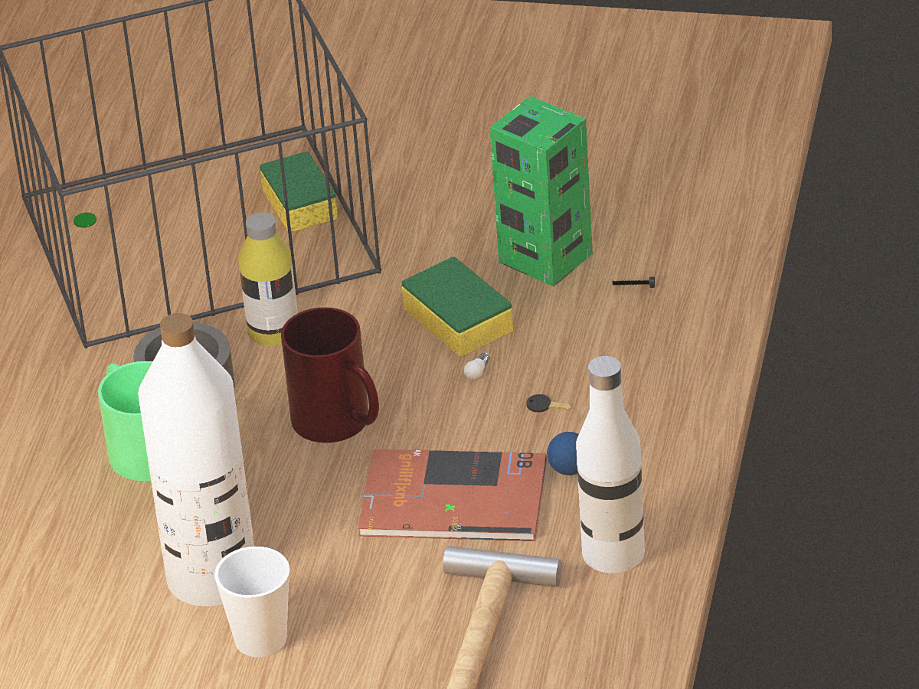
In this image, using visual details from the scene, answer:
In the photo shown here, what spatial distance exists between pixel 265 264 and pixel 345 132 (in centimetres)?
21.3

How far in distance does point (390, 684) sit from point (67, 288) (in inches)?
28.12

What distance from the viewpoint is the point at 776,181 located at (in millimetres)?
3993

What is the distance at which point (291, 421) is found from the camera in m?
3.724

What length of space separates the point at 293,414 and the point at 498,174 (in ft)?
1.133

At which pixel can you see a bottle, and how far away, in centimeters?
[194, 462], 341.4 centimeters

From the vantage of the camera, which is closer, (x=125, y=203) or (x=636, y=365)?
(x=636, y=365)

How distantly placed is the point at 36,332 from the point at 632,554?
73.0 centimetres

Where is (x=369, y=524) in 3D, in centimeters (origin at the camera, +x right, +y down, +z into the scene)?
(-8.7, 17.5, 358.8)

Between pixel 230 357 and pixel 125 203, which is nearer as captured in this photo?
pixel 230 357

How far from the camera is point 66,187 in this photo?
4060 mm

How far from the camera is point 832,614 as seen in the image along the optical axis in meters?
4.583

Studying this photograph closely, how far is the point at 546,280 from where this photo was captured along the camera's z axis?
3.876m

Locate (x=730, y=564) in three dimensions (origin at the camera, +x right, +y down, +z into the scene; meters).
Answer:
(0.341, 0.277, 4.665)

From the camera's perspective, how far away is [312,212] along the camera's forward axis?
3969 millimetres

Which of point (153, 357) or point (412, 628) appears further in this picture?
point (153, 357)

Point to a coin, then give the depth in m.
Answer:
(84, 220), 4.013 m

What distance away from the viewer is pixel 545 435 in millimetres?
3690

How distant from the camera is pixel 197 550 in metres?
3.482
